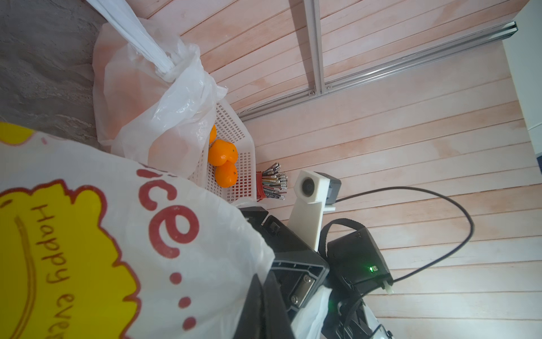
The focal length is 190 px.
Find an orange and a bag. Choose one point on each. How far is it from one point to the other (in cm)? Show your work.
Orange: pixel (226, 171), depth ≈ 55.6 cm
Bag: pixel (149, 87), depth ≈ 26.1 cm
Offset in the image plane ≈ 11.4 cm
Depth offset = 55.6 − 26.1 = 29.5 cm
Straight-line distance = √(offset in the image plane² + depth offset²) = √(11.4² + 29.5²) = 31.6 cm
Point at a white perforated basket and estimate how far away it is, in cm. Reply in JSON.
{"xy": [232, 132], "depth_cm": 60.6}
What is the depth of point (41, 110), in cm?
24.6
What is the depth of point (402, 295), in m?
0.641
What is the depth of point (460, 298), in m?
0.596
